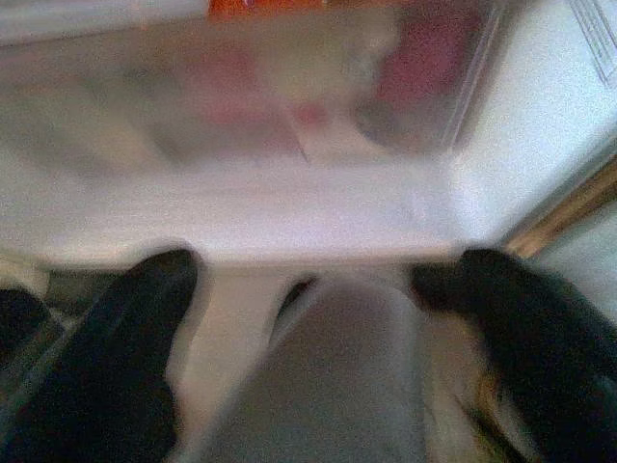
<question>What's the depth of the surface at (483, 299) in this frame, in millimetres? Just the number.</question>
<answer>91</answer>
<question>In terms of depth, which comes first from the camera: the surface at (353, 203) or the surface at (549, 404)?</question>
<answer>surface at (549, 404)</answer>
<question>Let me know the depth of the surface at (532, 212). Use millimetres. Just the number.</question>
<answer>385</answer>
<question>I need to know if the surface at (518, 370) is closer than 120 millimeters to the camera.</question>
<answer>Yes.</answer>
<question>Estimate how far from the lens the surface at (190, 296) is. Use millimetres. Just the number.</question>
<answer>98</answer>
<question>Estimate depth: the surface at (420, 237). Use millimetres. Just the number.</question>
<answer>482</answer>
<question>For the log: distance between the surface at (353, 203) and the surface at (518, 370), in millimetres? Just the number.</question>
<answer>431</answer>
